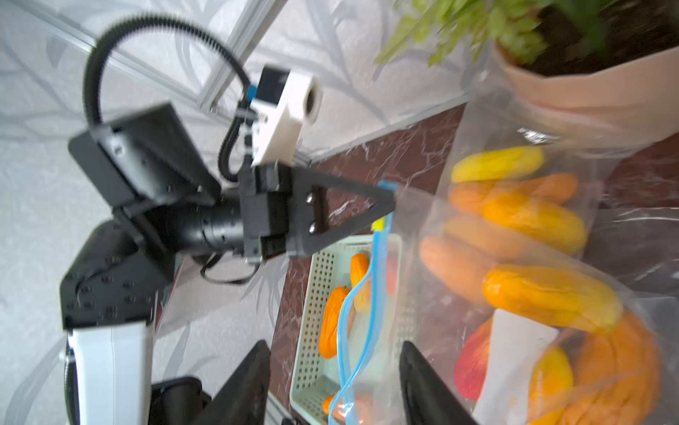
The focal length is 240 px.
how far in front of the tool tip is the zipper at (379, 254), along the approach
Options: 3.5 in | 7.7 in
3.5 in

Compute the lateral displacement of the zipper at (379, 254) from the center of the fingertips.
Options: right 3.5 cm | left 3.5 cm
right 3.5 cm

